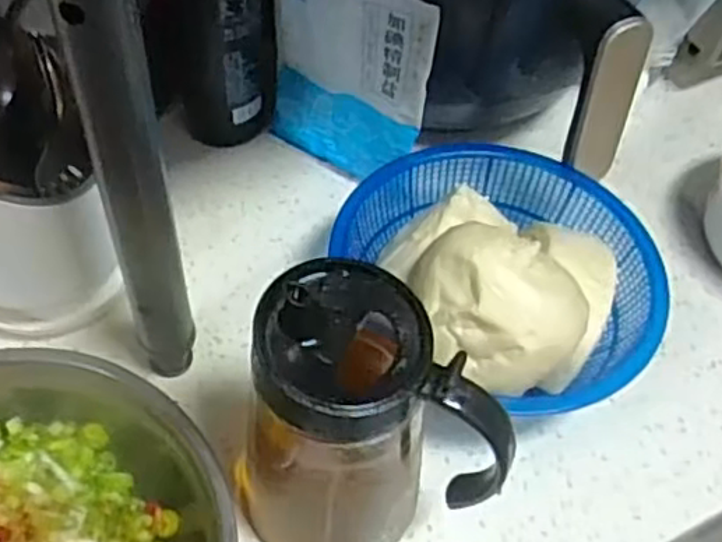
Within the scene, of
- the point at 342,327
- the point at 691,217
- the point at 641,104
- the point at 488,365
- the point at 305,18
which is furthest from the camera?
the point at 641,104

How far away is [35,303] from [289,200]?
0.19 meters

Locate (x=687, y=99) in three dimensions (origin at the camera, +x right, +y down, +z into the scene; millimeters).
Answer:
(249, -133, 664)

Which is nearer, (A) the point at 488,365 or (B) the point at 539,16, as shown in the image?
(A) the point at 488,365

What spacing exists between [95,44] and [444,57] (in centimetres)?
29.5

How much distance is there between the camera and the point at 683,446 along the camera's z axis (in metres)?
0.49

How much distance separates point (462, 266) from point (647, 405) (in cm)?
16.4

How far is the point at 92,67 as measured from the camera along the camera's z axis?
0.30m

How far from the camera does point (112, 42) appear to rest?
0.964ft

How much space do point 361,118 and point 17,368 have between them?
0.901 feet

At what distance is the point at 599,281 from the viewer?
47.2 cm

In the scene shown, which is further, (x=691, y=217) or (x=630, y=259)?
(x=691, y=217)

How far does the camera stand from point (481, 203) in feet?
1.63

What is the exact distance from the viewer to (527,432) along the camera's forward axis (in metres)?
0.49

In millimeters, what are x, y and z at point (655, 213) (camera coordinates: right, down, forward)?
(200, -41, 592)

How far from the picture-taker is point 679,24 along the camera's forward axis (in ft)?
1.91

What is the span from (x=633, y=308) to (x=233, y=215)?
25.7cm

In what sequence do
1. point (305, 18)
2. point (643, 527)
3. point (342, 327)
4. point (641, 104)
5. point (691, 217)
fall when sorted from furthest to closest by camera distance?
1. point (641, 104)
2. point (691, 217)
3. point (305, 18)
4. point (643, 527)
5. point (342, 327)

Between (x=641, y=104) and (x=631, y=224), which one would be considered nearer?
(x=631, y=224)

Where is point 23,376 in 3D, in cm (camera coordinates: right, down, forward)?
(-18.5, 5.8, 43.6)

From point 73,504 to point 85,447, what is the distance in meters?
0.04

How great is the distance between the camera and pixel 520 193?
0.52 m

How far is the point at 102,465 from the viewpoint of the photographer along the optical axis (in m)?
0.43
